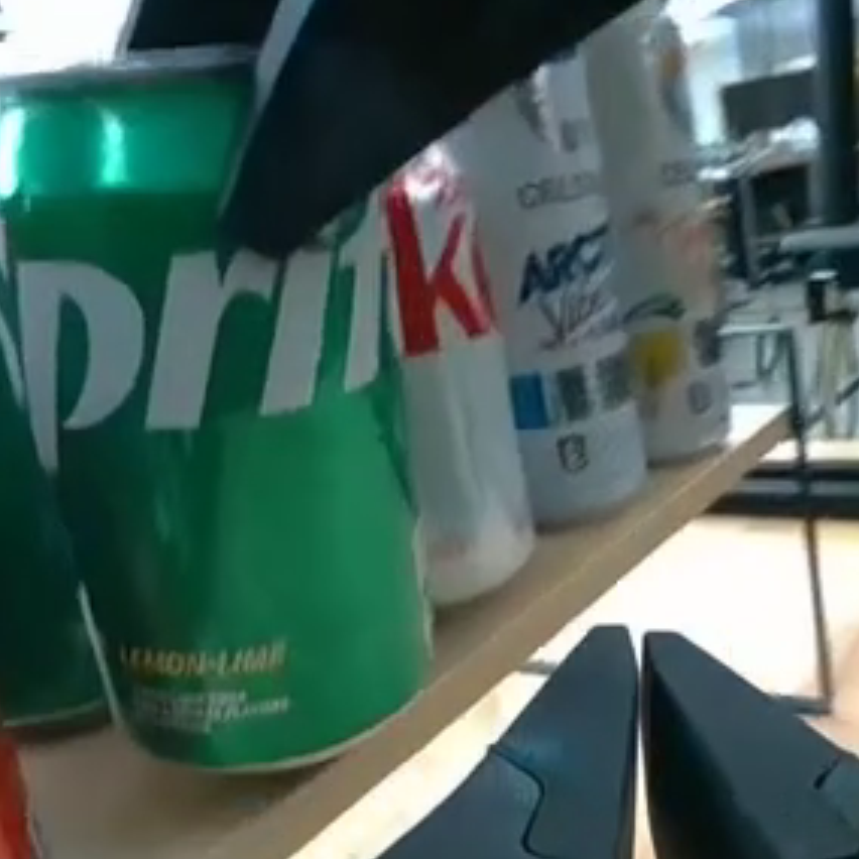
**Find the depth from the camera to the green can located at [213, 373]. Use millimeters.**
157

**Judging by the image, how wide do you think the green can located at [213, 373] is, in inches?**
2.5

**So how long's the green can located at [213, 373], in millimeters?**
124

